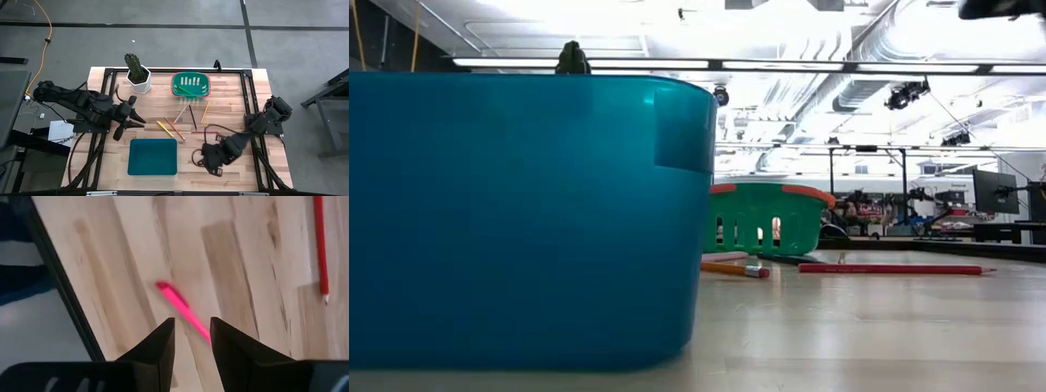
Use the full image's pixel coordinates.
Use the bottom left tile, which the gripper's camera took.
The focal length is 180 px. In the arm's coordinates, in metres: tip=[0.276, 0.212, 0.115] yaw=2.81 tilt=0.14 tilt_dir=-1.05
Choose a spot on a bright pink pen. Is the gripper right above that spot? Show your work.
Bright pink pen: pixel (179, 306)
Where the gripper would land: (196, 283)
Gap right in the picture ≈ -0.021 m
Gap up in the picture ≈ -0.032 m
Picture right, in the arm's axes = (cos(yaw), sin(yaw)) = (cos(2.81), sin(2.81)) = (-0.946, 0.326)
Picture up, in the arm's axes = (-sin(yaw), cos(yaw)) = (-0.326, -0.946)
Move = gap right × picture right + gap up × picture up = -0.021 × (-0.946, 0.326) + (-0.032) × (-0.326, -0.946) = (0.030, 0.023) m
New position = tip + move = (0.276, 0.212) + (0.030, 0.023) = (0.306, 0.235) m
Length of the move = √(0.030² + 0.023²) = 0.038 m
Lined up (within 0.02 m)? 0.038 ≥ 0.02, so no
